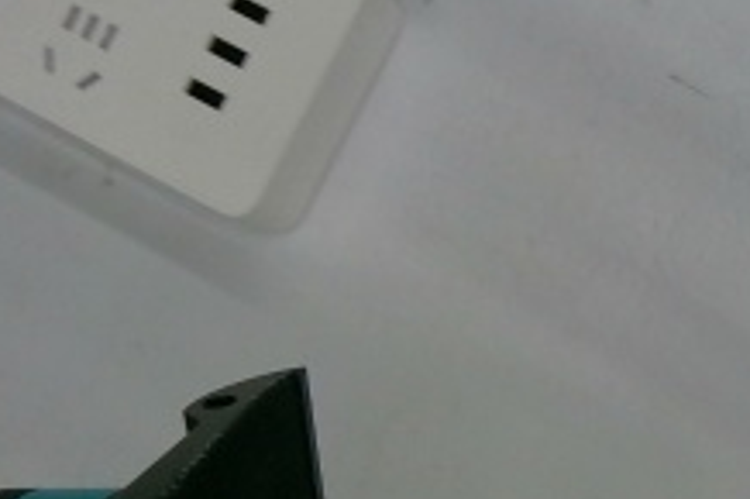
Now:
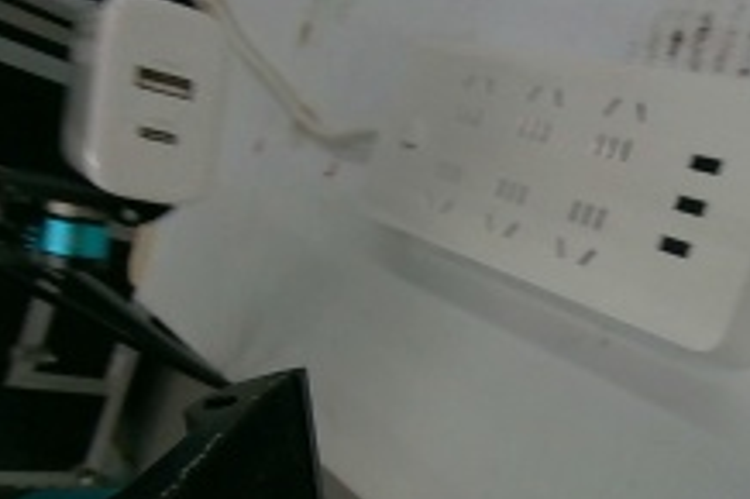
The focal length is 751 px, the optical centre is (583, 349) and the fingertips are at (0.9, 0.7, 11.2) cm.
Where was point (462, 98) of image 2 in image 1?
out of view
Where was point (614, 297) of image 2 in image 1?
[122, 135]
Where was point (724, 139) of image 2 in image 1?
out of view
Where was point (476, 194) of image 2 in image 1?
out of view
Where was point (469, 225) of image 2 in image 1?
out of view
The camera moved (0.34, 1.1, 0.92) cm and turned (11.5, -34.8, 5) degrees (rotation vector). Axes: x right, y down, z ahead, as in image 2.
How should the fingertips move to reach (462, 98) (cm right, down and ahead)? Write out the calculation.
Match in image 1: out of view, so can't triangulate
Depth by eye ≈ 32.2 cm
Right of the camera = (x − centre x) × depth / focal length = (462 − 583) × 32.2 / 751 = -5.2 cm
Down from the camera = (y − centre y) × depth / focal length = (98 − 349) × 32.2 / 751 = -10.8 cm
Offset = (right, down, depth) − fingertips = (-5.2, -10.8, 32.2) − (0.9, 0.7, 11.2) = (-6.1, -11.5, 21.0) cm
Between the fingers? no
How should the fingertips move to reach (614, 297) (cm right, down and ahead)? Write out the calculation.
Match in image 1: (122, 135)
Lens distortion: small
Corrected for the turn = (122, 135) rotated by (-11.5, 34.8, -5) degrees = (624, 330)
Parallax in y = 330 − 297 = 33 px
Pixels from centre = 330 − 349 = -19 px
Depth = (focal length × move down − pixels from centre × move ahead) / parallax = (751 × 1.1 − (-19) × 0.92) / 33 = (826.1 − (-17.48)) / 33 = 843.58 / 33 = 25.6 cm
Right of the camera = (x − centre x) × depth / focal length = (614 − 583) × 25.6 / 751 = 1.1 cm
Down from the camera = (y − centre y) × depth / focal length = (297 − 349) × 25.6 / 751 = -1.8 cm
Offset = (right, down, depth) − fingertips = (1.1, -1.8, 25.6) − (0.9, 0.7, 11.2) = (0.2, -2.5, 14.4) cm
Between the fingers? no
